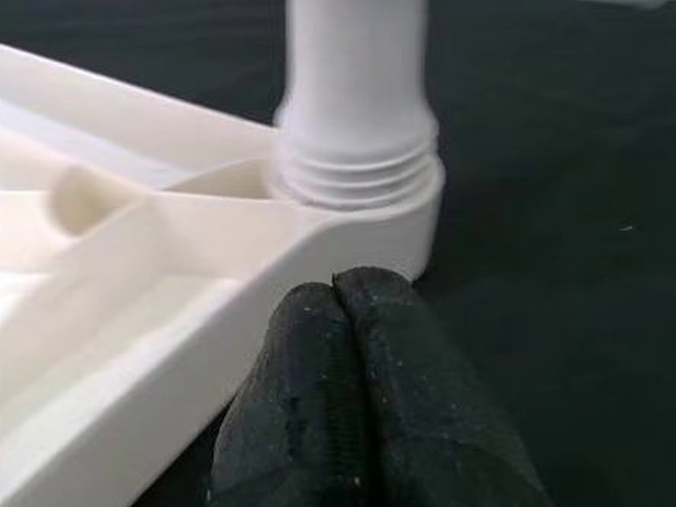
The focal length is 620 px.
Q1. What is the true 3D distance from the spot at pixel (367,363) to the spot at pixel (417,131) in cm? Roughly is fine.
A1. 13 cm

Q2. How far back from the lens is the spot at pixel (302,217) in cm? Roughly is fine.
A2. 19 cm

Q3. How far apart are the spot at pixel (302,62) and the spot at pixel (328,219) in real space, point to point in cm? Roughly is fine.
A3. 5 cm

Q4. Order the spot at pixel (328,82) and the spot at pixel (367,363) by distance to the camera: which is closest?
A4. the spot at pixel (367,363)

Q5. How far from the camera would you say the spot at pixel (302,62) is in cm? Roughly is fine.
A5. 18 cm

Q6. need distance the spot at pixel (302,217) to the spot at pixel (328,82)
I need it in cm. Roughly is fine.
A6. 4 cm

